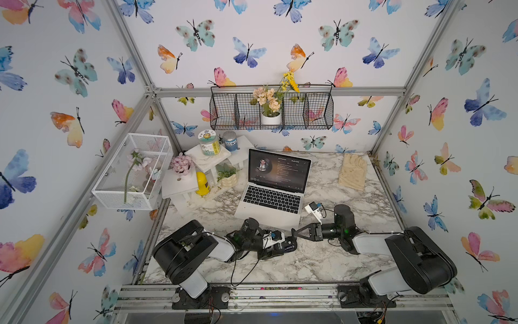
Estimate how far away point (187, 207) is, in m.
0.985
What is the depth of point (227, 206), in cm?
100.3
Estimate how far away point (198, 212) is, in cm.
98.0
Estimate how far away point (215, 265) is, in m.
0.831
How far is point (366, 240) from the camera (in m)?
0.614
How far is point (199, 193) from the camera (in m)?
1.008
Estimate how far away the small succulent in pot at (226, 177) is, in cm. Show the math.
True span ≈ 10.8 cm
Edges: (216, 177), (237, 177)
Span in pixels = 237 − 216 = 21 px
Focal length ≈ 200 px
Distance = focal length × true span ÷ span in pixels = 200 × 10.8 ÷ 21 = 102.9 cm
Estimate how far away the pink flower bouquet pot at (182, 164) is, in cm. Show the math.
True span ≈ 8.2 cm
Edges: (175, 171), (190, 157)
Span in pixels = √((190 − 175)² + (171 − 157)²) = 21 px
Distance = focal length × true span ÷ span in pixels = 200 × 8.2 ÷ 21 = 78.1 cm
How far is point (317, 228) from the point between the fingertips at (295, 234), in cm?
9.5
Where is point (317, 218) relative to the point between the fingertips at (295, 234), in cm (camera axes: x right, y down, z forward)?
8.3, -6.6, -1.3
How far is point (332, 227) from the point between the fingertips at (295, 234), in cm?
14.3
